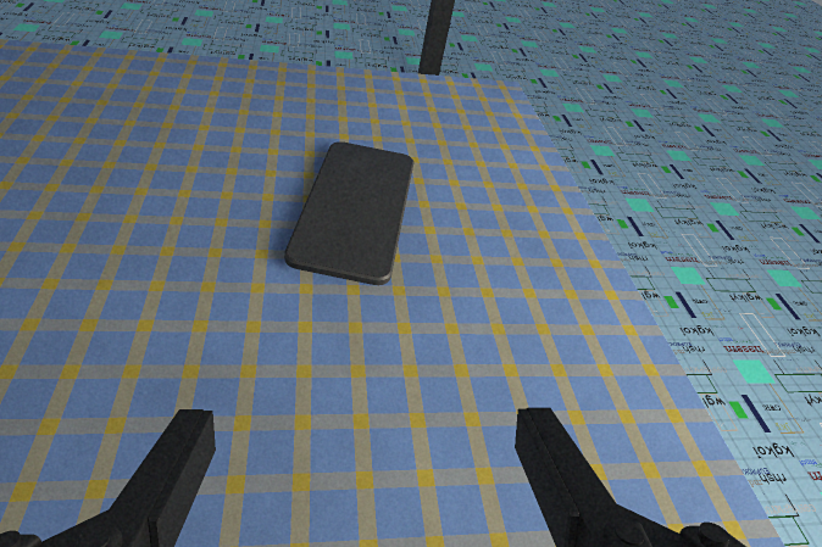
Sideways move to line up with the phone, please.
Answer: 0.4 inches to the left
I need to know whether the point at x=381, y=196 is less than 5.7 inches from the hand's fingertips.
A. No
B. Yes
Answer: A
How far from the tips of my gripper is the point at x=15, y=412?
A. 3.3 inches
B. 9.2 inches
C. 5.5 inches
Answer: B
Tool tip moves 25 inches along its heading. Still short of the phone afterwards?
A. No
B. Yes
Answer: A
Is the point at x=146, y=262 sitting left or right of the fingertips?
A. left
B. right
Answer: A
